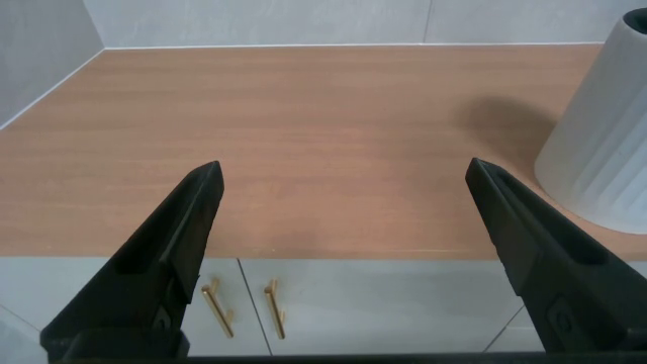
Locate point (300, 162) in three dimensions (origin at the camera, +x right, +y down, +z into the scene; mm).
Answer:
(-31, -32, 459)

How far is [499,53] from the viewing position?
739 millimetres

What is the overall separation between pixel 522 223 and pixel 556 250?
13 mm

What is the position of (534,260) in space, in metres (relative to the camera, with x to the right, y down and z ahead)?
(0.057, 0.020, 0.087)

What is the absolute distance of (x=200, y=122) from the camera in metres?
0.538

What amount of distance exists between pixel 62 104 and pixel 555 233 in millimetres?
757

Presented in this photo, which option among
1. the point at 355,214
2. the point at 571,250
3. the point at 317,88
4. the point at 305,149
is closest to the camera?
the point at 571,250

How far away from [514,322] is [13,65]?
0.949 metres

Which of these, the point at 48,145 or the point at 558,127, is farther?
the point at 48,145

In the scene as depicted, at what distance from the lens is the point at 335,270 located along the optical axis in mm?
366

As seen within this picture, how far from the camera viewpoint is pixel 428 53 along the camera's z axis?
0.744m

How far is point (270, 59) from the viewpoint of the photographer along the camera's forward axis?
723 millimetres

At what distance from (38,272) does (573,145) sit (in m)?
0.643

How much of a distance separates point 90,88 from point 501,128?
0.761 m

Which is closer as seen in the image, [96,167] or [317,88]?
[96,167]

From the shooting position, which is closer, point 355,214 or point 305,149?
point 355,214

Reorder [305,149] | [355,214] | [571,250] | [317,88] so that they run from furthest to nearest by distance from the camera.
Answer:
1. [317,88]
2. [305,149]
3. [355,214]
4. [571,250]

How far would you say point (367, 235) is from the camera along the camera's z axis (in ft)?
1.199

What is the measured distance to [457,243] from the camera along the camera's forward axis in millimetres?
356

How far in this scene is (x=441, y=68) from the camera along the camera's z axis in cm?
68.2

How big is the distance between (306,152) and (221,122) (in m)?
0.165

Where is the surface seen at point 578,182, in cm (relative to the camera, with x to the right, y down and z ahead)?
(29.5, -0.3, 37.0)

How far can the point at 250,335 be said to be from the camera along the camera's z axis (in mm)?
533
